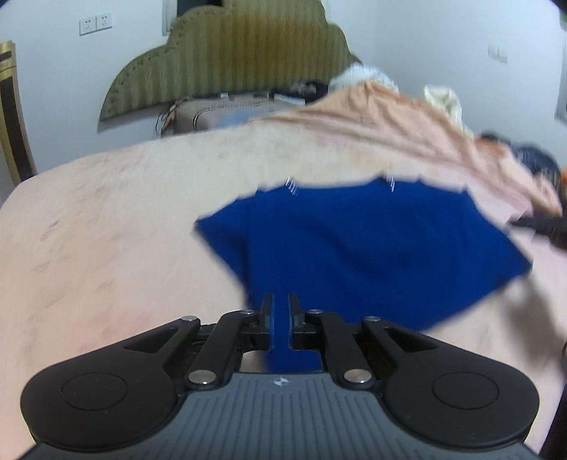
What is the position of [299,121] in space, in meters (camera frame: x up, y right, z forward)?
(0.321, 0.055, 0.695)

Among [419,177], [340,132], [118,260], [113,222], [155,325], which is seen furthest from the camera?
[340,132]

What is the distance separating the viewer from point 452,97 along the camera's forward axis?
0.765 metres

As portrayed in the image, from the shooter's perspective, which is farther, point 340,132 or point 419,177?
point 340,132

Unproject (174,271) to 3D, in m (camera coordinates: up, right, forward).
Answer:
(-0.039, -0.112, 0.264)

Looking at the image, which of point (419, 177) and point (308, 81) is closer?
point (419, 177)

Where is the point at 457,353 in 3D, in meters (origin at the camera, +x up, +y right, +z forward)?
(-0.035, 0.053, 0.060)

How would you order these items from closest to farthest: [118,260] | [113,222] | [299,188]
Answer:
1. [118,260]
2. [113,222]
3. [299,188]

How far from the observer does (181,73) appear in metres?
1.120

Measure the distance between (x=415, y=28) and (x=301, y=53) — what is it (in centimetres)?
112.9

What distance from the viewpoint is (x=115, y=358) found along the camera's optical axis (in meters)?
0.060

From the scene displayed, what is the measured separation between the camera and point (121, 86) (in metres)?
0.960

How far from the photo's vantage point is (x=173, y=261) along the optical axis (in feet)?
0.905

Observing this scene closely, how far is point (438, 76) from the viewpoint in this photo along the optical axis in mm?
1596

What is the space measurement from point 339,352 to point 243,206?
0.998 ft

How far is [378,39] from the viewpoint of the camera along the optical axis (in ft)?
5.965

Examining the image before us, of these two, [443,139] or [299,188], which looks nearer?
[299,188]

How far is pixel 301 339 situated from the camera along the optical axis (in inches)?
3.80

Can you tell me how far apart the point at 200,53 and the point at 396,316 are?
1.461 m

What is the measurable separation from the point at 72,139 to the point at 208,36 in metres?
0.875

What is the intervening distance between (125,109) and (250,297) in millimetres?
1274

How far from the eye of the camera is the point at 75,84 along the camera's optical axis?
0.806 meters

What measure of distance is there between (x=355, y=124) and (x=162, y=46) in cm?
105.2
